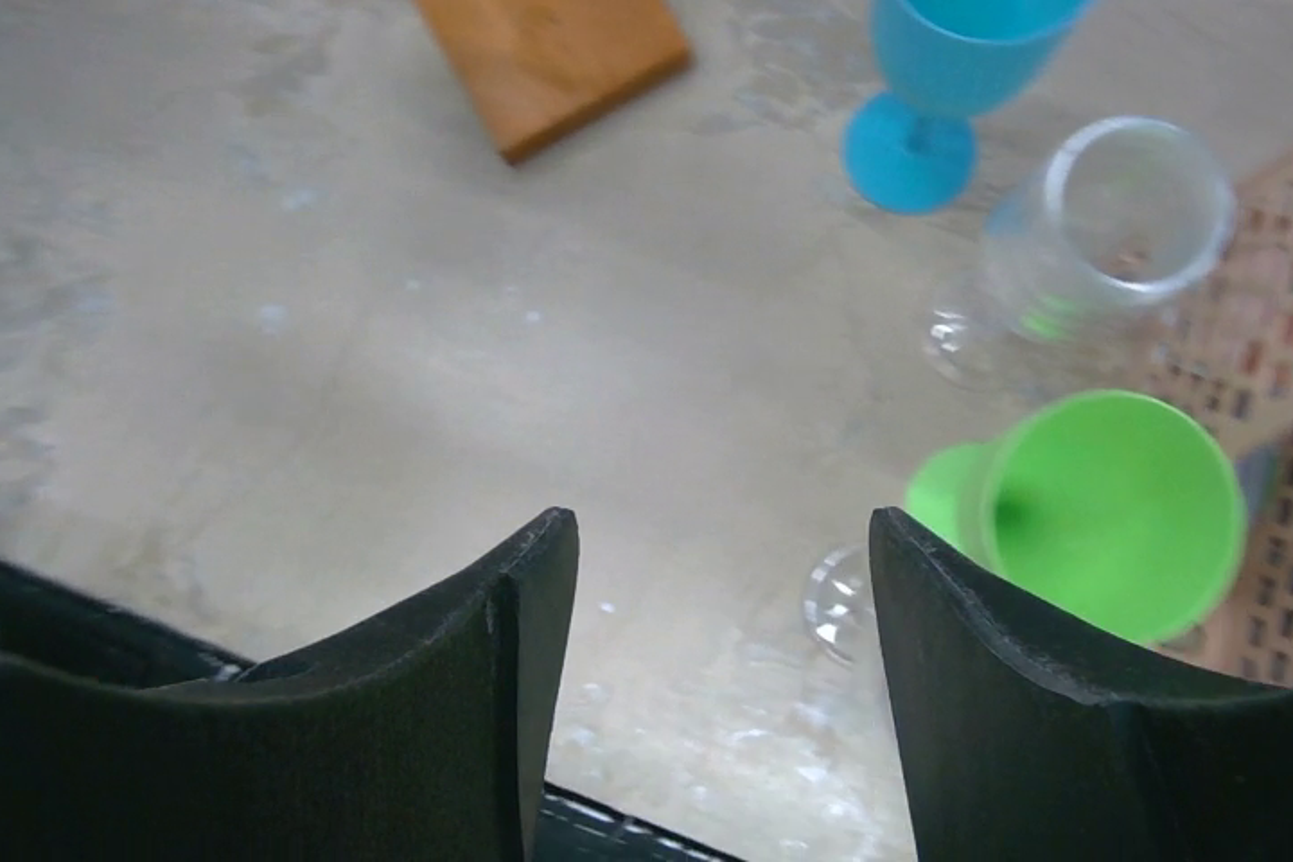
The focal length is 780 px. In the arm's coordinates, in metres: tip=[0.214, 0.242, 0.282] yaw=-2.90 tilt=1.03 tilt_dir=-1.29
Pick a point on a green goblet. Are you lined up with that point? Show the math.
Green goblet: pixel (1105, 512)
Going straight down, the gripper lands at: (761, 541)
Gap right in the picture ≈ 0.140 m
Gap up in the picture ≈ 0.009 m
Picture right, in the arm's axes = (cos(yaw), sin(yaw)) = (cos(-2.90), sin(-2.90)) = (-0.971, -0.239)
Picture up, in the arm's axes = (-sin(yaw), cos(yaw)) = (0.239, -0.971)
Move = gap right × picture right + gap up × picture up = 0.140 × (-0.971, -0.239) + 0.009 × (0.239, -0.971) = (-0.134, -0.042) m
New position = tip + move = (0.214, 0.242) + (-0.134, -0.042) = (0.080, 0.200) m
Length of the move = √((-0.134)² + (-0.042)²) = 0.140 m
Lined up (within 0.02 m)? 0.140 ≥ 0.02, so no
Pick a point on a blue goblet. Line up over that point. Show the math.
Blue goblet: pixel (940, 72)
Going straight down, the gripper lands at: (761, 541)
Gap right in the picture ≈ 0.073 m
Gap up in the picture ≈ 0.172 m
Picture right, in the arm's axes = (cos(yaw), sin(yaw)) = (cos(-2.90), sin(-2.90)) = (-0.971, -0.239)
Picture up, in the arm's axes = (-sin(yaw), cos(yaw)) = (0.239, -0.971)
Move = gap right × picture right + gap up × picture up = 0.073 × (-0.971, -0.239) + 0.172 × (0.239, -0.971) = (-0.030, -0.184) m
New position = tip + move = (0.214, 0.242) + (-0.030, -0.184) = (0.184, 0.058) m
Length of the move = √((-0.030)² + (-0.184)²) = 0.186 m
Lined up before the move (within 0.02 m)? 0.186 ≥ 0.02, so no
